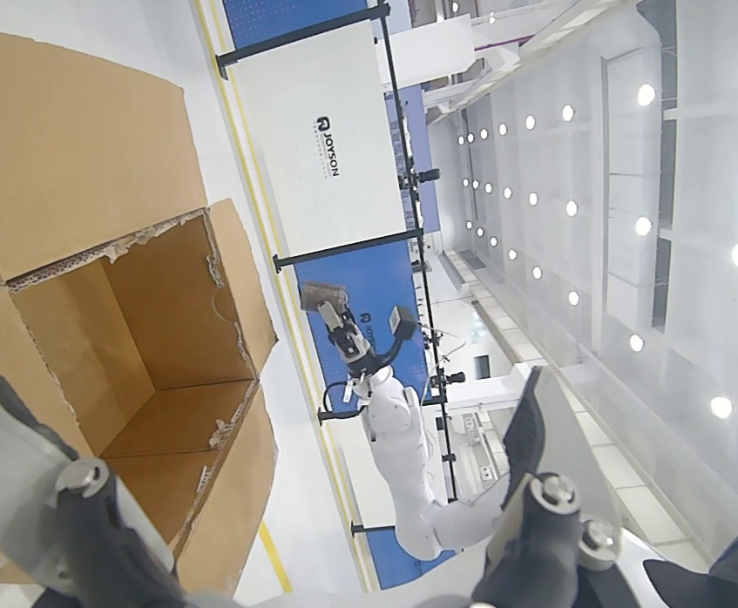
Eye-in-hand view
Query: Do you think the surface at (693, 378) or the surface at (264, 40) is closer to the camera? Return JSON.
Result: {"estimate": "surface at (264, 40)"}
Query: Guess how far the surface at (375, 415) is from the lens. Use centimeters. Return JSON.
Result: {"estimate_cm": 74}
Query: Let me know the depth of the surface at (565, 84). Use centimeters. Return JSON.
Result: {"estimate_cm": 673}
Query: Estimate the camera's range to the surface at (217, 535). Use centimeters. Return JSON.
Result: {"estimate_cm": 35}
